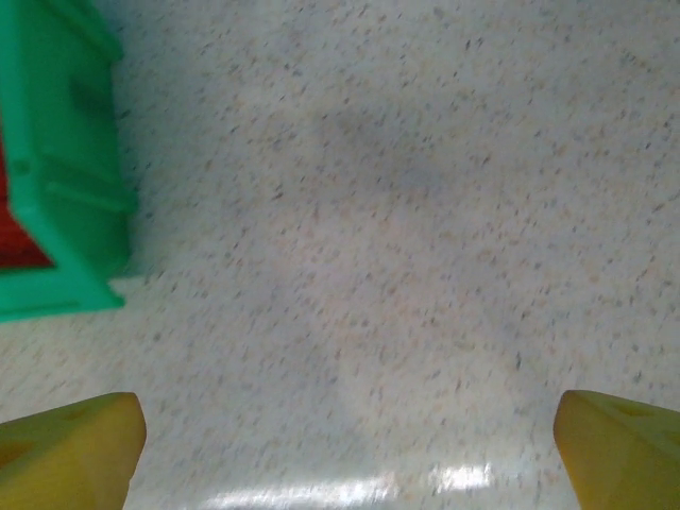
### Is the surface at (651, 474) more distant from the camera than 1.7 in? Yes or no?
Yes.

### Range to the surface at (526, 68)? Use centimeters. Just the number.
22.1

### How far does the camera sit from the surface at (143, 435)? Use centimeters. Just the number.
9.6

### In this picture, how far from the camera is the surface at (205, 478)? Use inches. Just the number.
8.6

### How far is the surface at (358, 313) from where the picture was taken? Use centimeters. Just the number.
21.9

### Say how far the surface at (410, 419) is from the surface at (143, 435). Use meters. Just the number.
0.149

